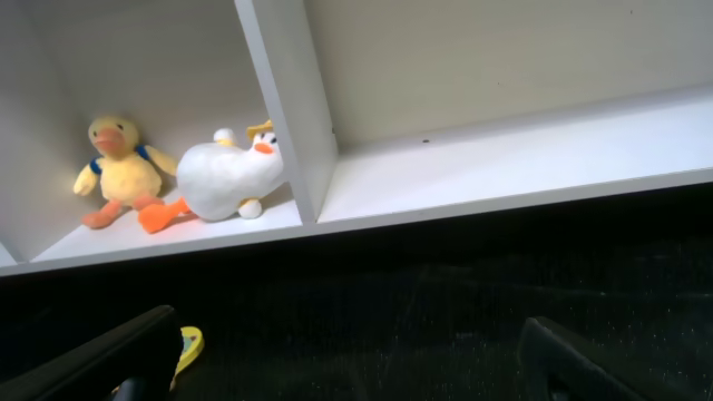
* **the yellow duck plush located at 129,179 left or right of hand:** Left.
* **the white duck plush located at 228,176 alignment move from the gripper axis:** 120 millimeters to the left, 63 millimeters down.
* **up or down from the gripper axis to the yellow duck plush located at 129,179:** Down.
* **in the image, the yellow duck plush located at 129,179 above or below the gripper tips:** Above.
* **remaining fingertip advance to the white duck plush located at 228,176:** 231 millimeters.
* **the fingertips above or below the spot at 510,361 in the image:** Above.
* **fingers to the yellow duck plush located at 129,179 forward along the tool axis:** 309 millimeters.
